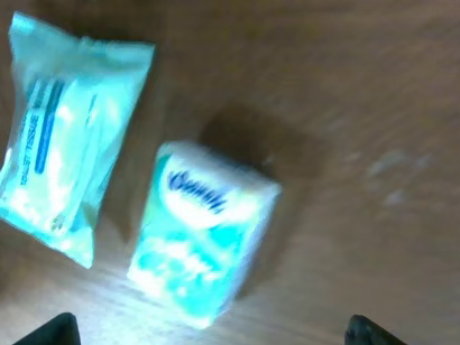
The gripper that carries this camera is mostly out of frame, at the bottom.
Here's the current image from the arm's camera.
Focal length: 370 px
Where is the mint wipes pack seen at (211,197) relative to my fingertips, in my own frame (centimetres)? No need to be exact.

0 centimeters to the right / 1 centimeter up / 6 centimeters forward

